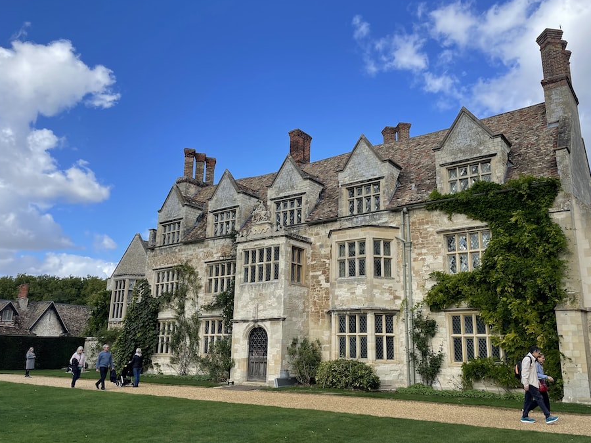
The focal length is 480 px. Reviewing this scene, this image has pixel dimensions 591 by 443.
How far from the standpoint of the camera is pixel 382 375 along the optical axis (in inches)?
730

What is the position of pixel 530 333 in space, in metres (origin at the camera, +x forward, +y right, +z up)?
(15.58, 7.70, -3.67)

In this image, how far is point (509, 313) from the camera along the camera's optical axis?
1619 centimetres

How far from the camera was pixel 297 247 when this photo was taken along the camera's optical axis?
21981 millimetres

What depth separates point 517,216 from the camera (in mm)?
16703

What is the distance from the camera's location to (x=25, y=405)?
43.6 feet

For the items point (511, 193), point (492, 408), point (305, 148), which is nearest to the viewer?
point (492, 408)

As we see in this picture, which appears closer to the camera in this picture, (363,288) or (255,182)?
(363,288)

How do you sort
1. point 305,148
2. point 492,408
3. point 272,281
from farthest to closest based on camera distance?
point 305,148 > point 272,281 > point 492,408

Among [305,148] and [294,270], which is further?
[305,148]

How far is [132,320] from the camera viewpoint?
27.6 metres

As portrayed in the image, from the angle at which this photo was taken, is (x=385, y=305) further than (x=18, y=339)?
No

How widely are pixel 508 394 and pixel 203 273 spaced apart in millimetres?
16351

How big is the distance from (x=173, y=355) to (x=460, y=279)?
52.7 ft

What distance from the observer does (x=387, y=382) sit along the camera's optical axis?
60.3 feet

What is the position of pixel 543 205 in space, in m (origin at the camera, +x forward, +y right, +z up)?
(16.44, 8.54, 0.57)

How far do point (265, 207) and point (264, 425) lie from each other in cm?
1552

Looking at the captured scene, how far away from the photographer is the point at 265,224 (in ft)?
73.1

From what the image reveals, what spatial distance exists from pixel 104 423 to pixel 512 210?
1440cm

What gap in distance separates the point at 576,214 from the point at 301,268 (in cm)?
1128

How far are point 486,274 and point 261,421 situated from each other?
10059mm

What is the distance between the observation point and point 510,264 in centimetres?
1637

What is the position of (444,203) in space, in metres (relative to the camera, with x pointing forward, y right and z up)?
(18.87, 5.85, 0.72)
